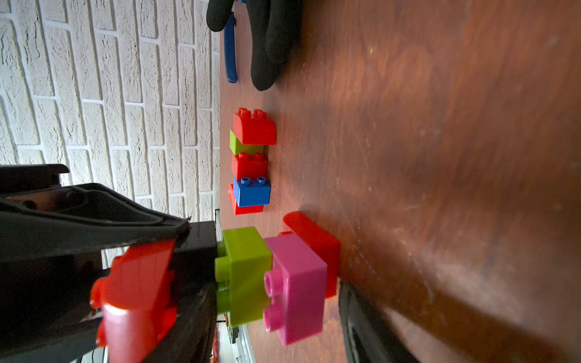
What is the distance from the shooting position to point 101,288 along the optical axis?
8.9 cm

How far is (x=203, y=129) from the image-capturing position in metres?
0.638

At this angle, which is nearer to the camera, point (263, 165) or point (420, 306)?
point (420, 306)

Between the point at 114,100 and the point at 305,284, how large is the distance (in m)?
0.680

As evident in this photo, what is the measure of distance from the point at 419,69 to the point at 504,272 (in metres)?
0.056

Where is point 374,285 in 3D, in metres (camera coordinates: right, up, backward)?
(0.040, -0.043, -0.087)

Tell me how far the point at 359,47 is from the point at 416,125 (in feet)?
0.142

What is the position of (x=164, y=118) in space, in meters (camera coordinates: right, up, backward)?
(-0.335, 0.161, -0.593)

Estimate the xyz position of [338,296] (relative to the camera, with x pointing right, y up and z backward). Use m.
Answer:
(0.030, -0.057, -0.104)

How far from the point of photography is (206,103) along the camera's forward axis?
0.624 meters

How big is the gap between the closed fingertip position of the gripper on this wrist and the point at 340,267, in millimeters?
34

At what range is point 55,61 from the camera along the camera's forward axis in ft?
1.568

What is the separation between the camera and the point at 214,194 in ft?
2.319

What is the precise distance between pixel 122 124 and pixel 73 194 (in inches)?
21.10

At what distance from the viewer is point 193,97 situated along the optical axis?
0.606 metres

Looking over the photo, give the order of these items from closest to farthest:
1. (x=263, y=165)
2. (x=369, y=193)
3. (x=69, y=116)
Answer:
(x=369, y=193), (x=263, y=165), (x=69, y=116)

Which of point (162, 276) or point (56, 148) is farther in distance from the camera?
point (56, 148)

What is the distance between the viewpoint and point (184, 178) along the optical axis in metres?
0.655

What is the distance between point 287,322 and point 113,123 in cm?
67.8

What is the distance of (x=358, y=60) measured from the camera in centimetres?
8.8

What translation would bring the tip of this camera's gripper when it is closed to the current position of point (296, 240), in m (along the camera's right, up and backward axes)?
(0.008, 0.020, -0.010)

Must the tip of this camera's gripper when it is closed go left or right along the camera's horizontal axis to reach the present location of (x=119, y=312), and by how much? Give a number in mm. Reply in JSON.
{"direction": "left", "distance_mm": 64}

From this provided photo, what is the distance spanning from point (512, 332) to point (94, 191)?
0.203 meters

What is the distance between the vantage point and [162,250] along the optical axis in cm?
10.7

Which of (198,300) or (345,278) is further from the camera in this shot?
(345,278)

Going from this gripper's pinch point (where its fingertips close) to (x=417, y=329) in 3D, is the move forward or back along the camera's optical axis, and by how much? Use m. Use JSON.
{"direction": "back", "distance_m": 0.025}

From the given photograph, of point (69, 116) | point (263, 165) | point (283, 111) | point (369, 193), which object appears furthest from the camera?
point (69, 116)
